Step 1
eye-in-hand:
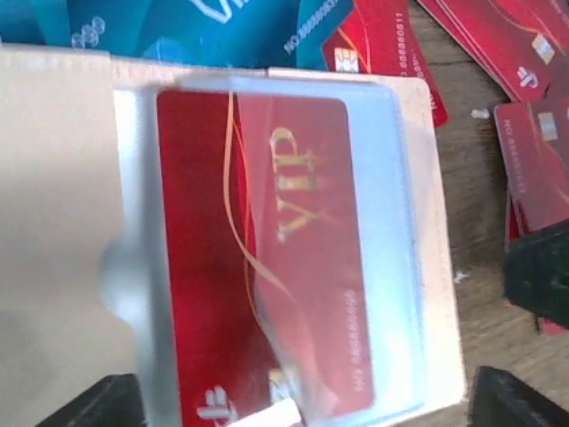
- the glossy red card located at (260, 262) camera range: 5 inches.
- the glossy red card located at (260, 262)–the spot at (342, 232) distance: 1 inch.
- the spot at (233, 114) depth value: 5 inches.
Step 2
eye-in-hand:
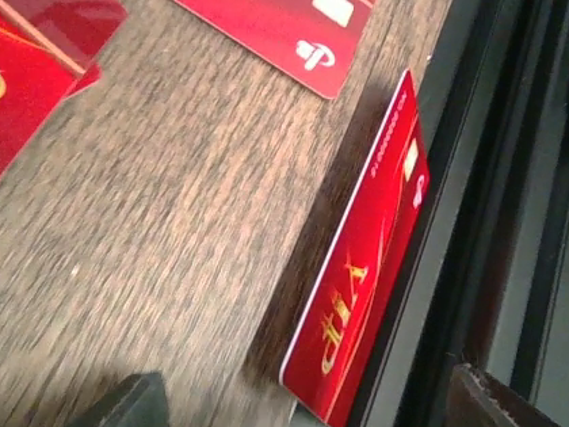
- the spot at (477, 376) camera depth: 3 inches.
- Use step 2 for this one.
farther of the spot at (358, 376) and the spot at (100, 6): The spot at (358, 376).
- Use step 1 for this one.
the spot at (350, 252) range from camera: 6 inches.
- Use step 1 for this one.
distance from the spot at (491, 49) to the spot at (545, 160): 2 inches.
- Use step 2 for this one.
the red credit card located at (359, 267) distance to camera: 5 inches.
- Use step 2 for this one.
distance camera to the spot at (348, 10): 6 inches.
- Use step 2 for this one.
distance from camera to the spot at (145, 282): 4 inches.
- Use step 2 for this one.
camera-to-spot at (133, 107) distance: 4 inches.
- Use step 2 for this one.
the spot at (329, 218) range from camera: 5 inches.
